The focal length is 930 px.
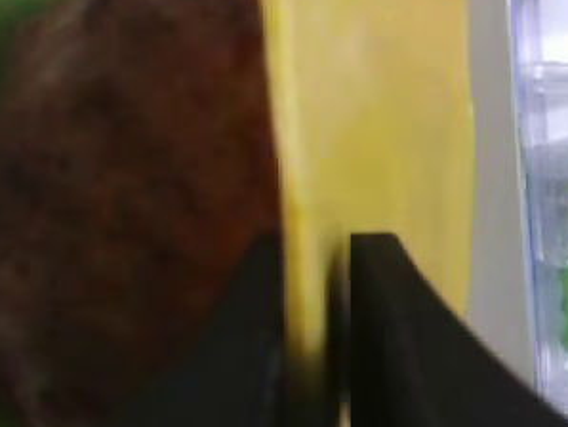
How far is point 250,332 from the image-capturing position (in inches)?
3.64

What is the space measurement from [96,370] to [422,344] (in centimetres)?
5.5

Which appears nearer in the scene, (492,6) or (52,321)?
(52,321)

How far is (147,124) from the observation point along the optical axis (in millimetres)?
132

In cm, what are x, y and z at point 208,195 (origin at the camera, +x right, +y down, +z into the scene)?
(-1.1, -0.3, 14.0)

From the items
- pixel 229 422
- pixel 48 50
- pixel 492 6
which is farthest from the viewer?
pixel 492 6

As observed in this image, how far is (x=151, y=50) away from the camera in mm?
131

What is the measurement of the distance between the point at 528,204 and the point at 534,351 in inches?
2.38

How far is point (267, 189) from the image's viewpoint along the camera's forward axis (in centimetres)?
14.8

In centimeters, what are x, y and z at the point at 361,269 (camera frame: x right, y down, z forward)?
(0.9, 0.6, 10.7)

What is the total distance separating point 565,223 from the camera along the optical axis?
303mm

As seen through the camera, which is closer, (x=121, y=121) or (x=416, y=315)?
(x=416, y=315)

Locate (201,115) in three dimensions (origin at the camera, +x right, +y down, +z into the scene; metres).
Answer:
(-0.012, -0.014, 0.138)

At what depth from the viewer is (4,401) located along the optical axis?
0.135 m

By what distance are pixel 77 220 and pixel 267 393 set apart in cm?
5.2

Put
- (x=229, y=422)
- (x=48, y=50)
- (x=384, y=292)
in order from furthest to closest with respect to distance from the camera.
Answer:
(x=48, y=50) → (x=384, y=292) → (x=229, y=422)

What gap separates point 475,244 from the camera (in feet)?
0.830

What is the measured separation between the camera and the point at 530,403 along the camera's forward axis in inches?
3.14

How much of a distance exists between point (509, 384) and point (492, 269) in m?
0.173

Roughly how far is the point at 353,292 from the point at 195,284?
1.33 inches

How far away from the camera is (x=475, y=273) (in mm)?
255

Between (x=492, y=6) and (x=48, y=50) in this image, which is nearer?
(x=48, y=50)

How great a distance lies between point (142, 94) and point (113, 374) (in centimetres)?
3.8
